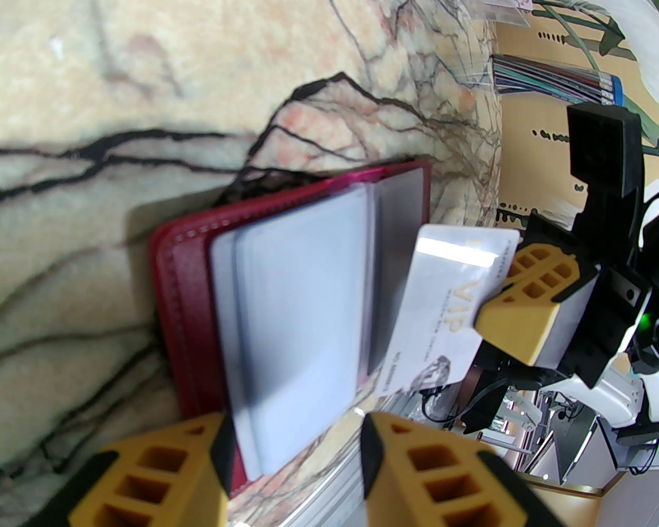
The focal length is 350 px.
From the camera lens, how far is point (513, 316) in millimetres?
136

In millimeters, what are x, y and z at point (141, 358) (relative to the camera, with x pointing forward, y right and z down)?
(68, -42, 22)

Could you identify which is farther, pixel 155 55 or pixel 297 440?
pixel 297 440

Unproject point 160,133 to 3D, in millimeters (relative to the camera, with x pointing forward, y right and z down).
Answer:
(60, -33, -26)

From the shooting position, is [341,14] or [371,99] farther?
[371,99]

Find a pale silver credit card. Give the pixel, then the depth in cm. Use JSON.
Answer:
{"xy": [438, 311], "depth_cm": 14.0}

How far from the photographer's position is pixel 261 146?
8.5cm

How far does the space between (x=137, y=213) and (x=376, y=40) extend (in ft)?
0.377

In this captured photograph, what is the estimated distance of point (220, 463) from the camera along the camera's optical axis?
0.074 m

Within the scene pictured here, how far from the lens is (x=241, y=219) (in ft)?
0.247

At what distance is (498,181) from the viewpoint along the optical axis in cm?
50.8

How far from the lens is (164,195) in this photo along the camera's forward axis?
6.5cm

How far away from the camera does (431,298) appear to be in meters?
0.136

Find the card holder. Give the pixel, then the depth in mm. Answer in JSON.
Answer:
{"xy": [185, 311], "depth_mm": 67}

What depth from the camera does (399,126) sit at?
151 mm

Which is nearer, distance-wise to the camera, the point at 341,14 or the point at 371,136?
the point at 341,14

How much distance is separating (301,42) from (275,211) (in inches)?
2.04

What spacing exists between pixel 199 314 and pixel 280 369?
36mm

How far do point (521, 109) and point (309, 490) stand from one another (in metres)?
0.630
